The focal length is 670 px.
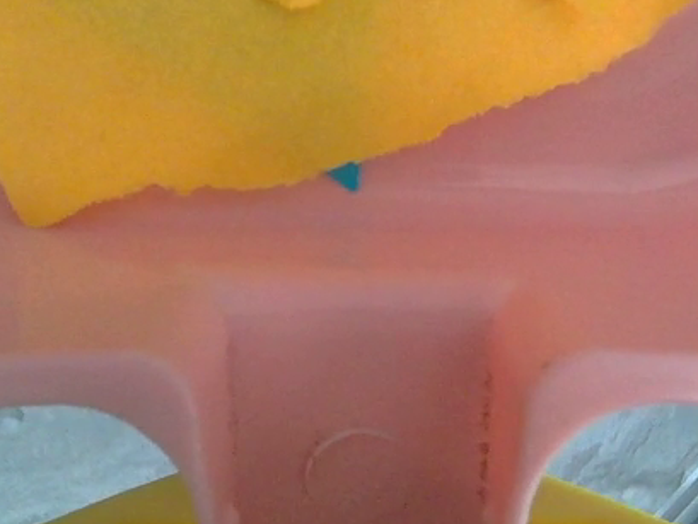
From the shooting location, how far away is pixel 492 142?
0.238 ft

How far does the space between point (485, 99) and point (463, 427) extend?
33 millimetres

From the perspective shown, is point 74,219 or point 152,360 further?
point 74,219

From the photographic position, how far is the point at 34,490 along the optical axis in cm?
26.9

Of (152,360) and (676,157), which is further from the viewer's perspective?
(676,157)

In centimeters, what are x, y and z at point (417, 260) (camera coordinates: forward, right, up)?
(5.9, 0.6, 0.0)

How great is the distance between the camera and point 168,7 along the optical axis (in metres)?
0.064

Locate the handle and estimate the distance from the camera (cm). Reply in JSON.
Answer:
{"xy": [359, 458], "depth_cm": 5.7}

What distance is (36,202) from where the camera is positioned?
2.70 inches

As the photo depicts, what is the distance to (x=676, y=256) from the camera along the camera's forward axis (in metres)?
0.061

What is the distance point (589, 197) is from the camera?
7.1cm

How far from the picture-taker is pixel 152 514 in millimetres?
73

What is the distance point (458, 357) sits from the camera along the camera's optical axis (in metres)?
0.054

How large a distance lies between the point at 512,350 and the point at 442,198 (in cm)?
2.3

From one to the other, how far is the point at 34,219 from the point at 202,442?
33mm

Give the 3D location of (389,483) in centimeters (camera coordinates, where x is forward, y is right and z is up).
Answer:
(5.8, 0.3, -1.9)

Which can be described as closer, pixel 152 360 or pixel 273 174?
pixel 152 360
